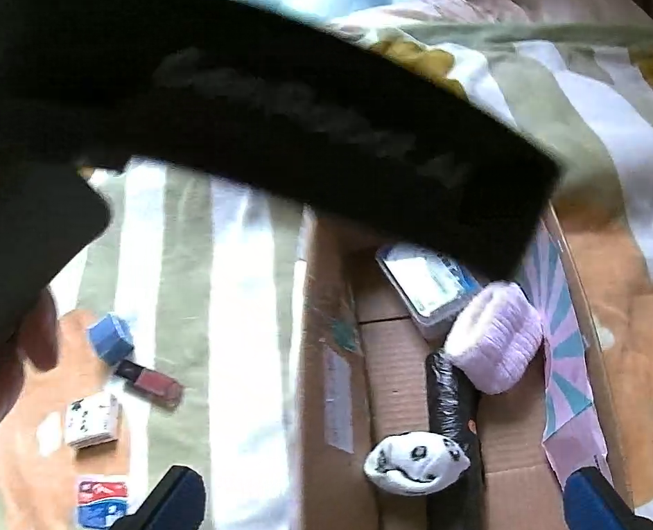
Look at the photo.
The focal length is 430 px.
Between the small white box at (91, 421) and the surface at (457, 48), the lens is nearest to the small white box at (91, 421).
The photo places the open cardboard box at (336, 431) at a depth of 23 cm.
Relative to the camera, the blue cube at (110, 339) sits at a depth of 37 cm.
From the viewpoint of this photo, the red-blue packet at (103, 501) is 27 cm away.
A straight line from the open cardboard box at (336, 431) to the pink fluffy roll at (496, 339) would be 12 cm long.
